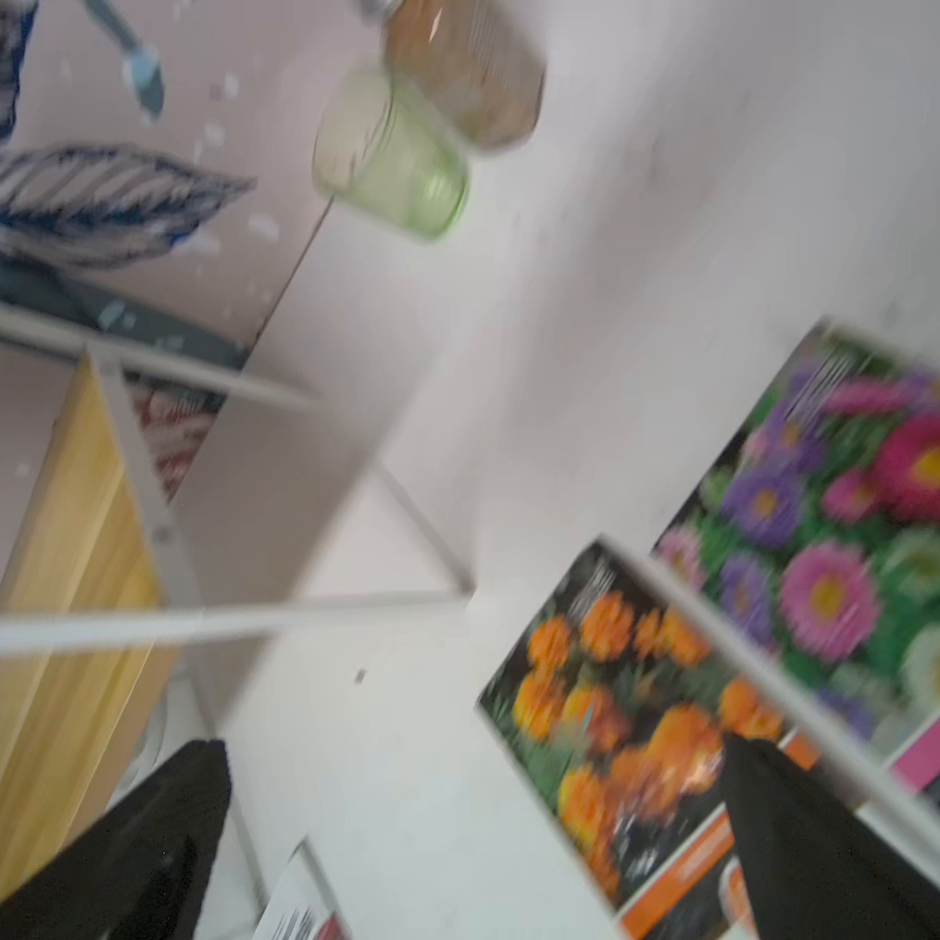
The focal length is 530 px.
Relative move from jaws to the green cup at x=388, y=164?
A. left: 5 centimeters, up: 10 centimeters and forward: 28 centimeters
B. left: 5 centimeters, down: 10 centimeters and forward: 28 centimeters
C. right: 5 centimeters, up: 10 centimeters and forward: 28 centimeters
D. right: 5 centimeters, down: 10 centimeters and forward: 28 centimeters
A
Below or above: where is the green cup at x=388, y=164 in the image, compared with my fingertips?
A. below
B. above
B
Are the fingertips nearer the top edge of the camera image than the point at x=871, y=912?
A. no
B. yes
B
